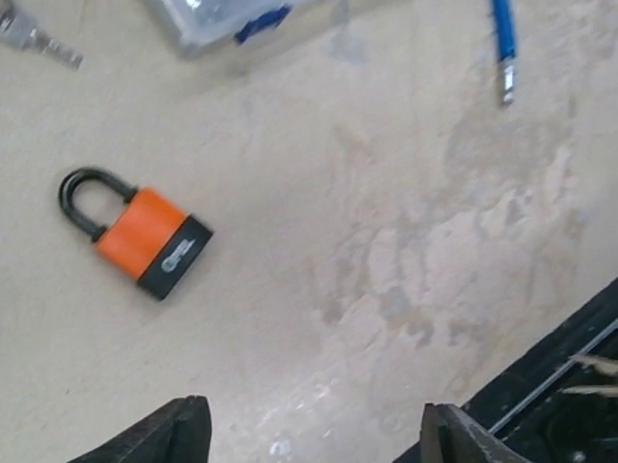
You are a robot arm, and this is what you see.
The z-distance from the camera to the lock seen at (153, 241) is 29.5 cm.
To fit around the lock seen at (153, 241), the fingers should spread 4.1 cm.
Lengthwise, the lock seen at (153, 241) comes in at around 7.2 cm.
